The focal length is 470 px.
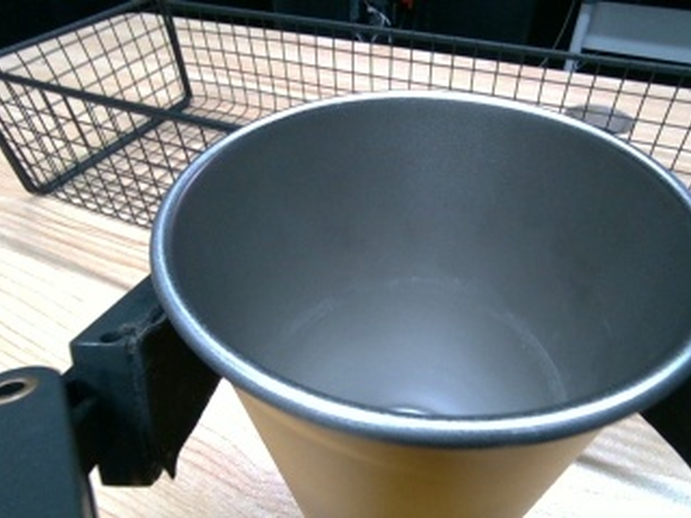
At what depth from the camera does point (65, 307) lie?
0.226 m

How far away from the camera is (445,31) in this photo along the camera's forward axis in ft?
5.721

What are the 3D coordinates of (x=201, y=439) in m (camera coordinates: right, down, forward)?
(-0.052, 0.065, 0.173)

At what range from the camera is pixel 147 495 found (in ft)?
0.524

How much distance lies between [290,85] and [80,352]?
0.376 metres

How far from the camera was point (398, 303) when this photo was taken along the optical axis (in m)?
0.124

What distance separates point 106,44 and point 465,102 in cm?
53.0

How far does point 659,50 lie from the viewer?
1.389m

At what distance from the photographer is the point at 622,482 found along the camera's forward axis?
151mm

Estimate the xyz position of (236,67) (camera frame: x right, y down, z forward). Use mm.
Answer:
(-99, -175, 435)

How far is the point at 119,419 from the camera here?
67 mm

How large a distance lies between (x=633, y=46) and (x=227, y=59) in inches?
58.42

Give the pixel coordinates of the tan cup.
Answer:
(435, 324)

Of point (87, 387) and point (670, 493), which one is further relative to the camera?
point (670, 493)

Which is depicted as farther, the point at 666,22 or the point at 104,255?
the point at 666,22

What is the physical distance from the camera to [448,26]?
5.634ft

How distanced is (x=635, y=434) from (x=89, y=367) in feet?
0.579

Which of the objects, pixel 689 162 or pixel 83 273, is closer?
pixel 83 273
